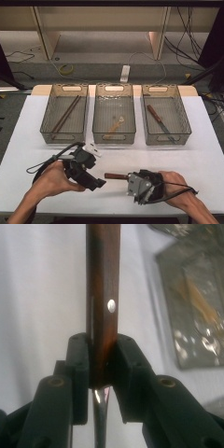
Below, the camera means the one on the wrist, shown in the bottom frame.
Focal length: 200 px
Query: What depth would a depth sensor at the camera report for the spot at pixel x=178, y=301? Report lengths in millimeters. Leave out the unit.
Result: 242
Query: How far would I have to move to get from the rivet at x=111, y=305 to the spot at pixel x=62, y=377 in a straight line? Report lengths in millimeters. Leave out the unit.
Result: 36
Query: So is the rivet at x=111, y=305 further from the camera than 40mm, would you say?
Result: yes
